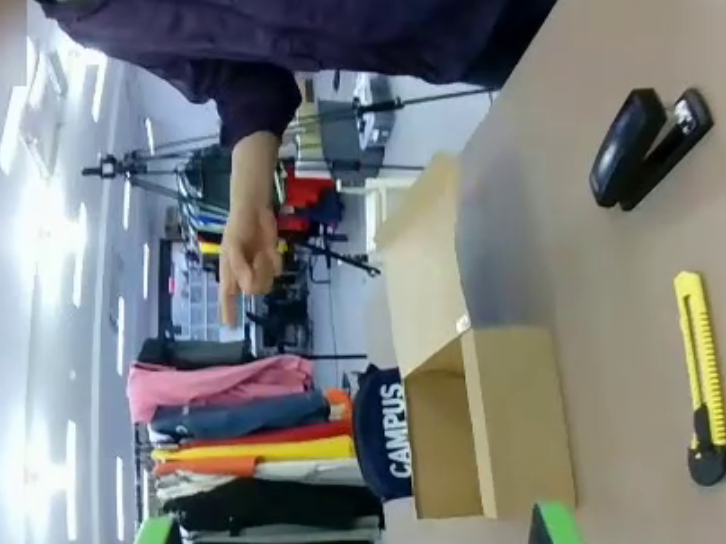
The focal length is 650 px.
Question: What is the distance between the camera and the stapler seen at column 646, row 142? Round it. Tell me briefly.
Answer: Along the camera's viewing axis, the stapler seen at column 646, row 142 is 16 inches out.

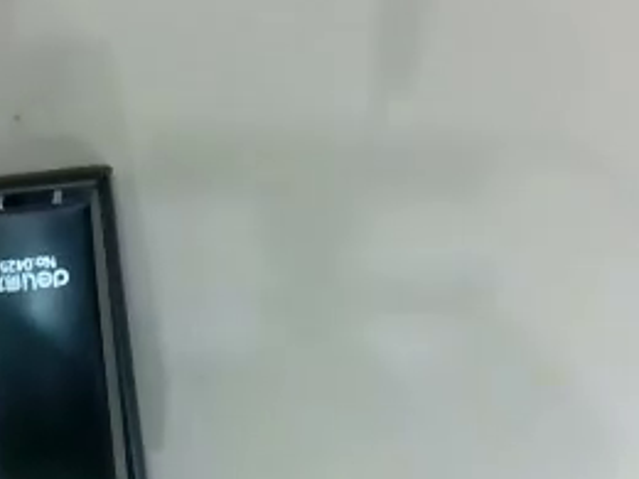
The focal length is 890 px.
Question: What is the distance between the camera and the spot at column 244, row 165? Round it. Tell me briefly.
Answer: Along the camera's viewing axis, the spot at column 244, row 165 is 8 inches out.

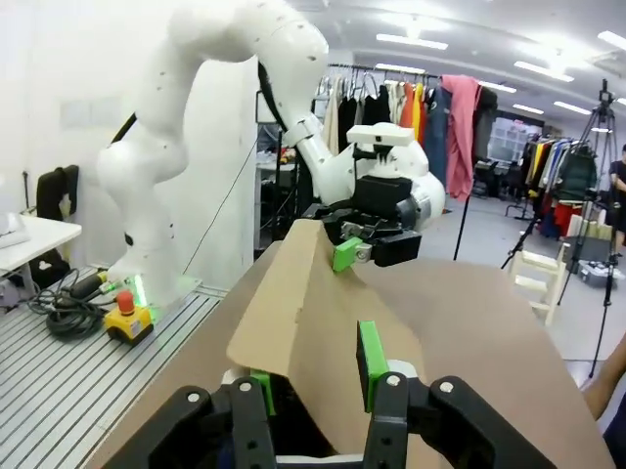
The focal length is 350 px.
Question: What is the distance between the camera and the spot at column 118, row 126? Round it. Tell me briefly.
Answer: Along the camera's viewing axis, the spot at column 118, row 126 is 71 inches out.

